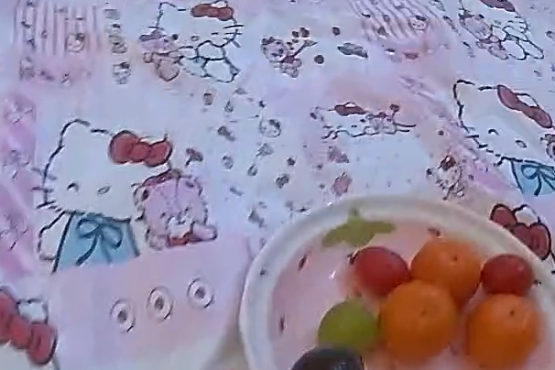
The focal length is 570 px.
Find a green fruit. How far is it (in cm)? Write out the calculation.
Location: (345, 323)
Opposite edges: (322, 319), (378, 328)
Span in pixels = sqrt((378 - 322)^2 + (328 - 319)^2) = 57 px
Actual span: about 3.1 cm
Depth = focal length * actual span / span in pixels = 570 * 3.1 / 57 = 31.0 cm
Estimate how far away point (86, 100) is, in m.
0.386
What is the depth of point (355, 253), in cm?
35.2
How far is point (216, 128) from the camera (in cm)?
39.4
